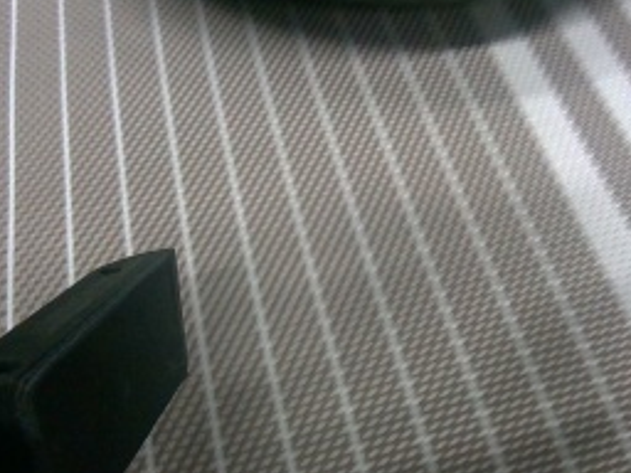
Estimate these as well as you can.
Given pixel (99, 250) and pixel (523, 402), the farther one from the lens is pixel (99, 250).
Given pixel (227, 444) and pixel (508, 1), the farther one from the lens is pixel (508, 1).
Given pixel (18, 16) and pixel (602, 144), the farther one from the lens is pixel (18, 16).
The distance between the lens and pixel (533, 378) is 10.4cm.
Measured point to point, pixel (523, 402) and pixel (227, 444) are 5.9cm apart.
